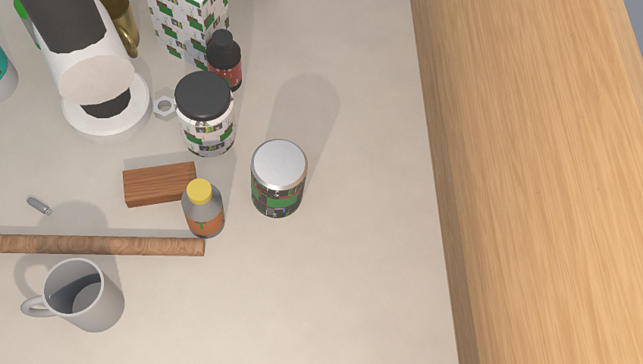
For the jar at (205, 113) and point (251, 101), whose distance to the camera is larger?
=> point (251, 101)
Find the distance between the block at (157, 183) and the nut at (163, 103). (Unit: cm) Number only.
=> 14.3
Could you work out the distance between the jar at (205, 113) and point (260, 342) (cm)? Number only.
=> 30.8
